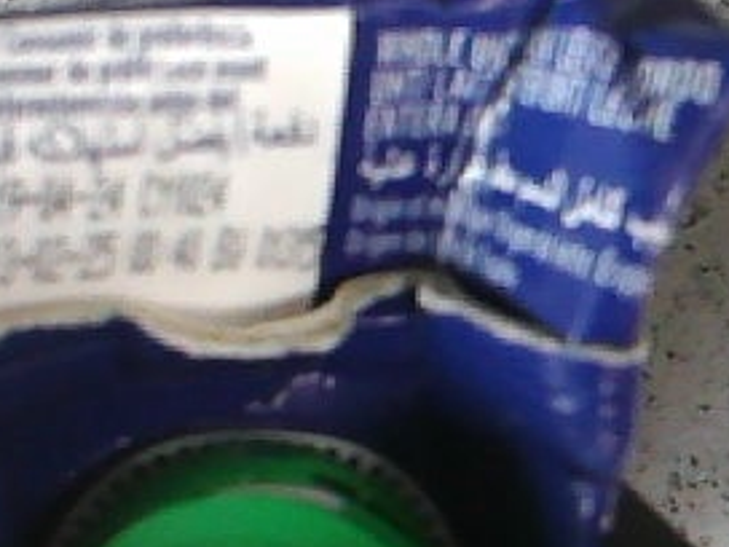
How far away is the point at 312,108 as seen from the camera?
0.083 metres

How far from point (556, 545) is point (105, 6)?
4.8 centimetres

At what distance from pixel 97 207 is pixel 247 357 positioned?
15 mm

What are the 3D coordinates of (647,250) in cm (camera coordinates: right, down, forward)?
(1.8, -0.1, 8.3)

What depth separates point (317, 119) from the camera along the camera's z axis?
8.3cm

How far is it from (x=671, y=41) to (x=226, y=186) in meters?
0.029

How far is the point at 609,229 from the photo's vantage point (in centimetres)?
8.4

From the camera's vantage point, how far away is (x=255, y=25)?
80 mm

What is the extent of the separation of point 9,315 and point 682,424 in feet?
0.713

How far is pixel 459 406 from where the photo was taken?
0.093 meters

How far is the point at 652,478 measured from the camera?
279 mm

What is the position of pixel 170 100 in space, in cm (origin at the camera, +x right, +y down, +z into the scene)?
(-1.2, -1.1, 8.0)

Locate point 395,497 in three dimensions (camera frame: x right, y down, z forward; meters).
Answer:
(0.002, 0.015, 0.091)

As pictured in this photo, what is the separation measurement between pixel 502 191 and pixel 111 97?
27mm

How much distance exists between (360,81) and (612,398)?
0.087ft

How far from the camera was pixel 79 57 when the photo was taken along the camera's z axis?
0.078m

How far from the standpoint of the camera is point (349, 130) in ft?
0.276

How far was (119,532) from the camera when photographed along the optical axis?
0.276ft
